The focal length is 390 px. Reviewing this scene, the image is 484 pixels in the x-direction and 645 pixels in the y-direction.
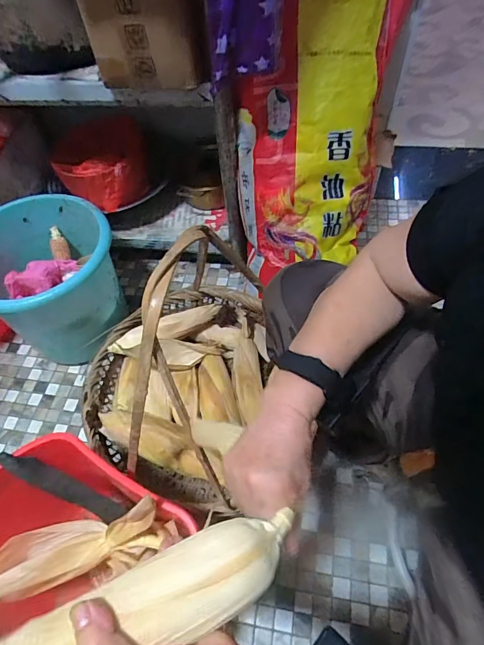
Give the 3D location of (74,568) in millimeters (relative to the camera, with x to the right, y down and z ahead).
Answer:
(-233, 343, 546)

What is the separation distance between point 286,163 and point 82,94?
39.0 cm

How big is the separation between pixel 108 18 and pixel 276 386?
0.59 metres

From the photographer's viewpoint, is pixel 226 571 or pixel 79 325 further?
pixel 79 325

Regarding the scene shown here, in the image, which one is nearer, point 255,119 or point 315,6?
point 315,6

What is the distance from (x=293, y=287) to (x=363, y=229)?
677 millimetres

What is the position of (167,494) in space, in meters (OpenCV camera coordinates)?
(-0.135, 0.312, 0.710)

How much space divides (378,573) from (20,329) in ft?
2.63

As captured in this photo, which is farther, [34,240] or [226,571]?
[34,240]

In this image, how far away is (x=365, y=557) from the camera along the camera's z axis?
0.67 metres

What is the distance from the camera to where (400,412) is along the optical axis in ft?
1.49

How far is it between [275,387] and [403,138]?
1135 millimetres

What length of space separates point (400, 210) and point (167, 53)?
2.502ft

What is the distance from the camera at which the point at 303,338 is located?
0.42 m

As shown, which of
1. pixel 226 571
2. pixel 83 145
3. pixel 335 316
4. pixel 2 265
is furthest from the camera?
pixel 83 145

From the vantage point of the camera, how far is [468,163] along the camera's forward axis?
115.0cm

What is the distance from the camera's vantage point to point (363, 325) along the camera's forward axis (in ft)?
1.33

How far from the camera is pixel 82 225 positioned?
0.91m

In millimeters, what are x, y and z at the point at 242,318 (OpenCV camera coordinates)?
(2, -9, 881)

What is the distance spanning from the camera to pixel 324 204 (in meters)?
0.74

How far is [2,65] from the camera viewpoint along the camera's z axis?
73.6 cm

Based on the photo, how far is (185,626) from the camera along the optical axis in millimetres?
257

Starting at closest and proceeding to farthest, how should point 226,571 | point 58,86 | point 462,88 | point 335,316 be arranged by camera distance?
point 226,571 → point 335,316 → point 58,86 → point 462,88
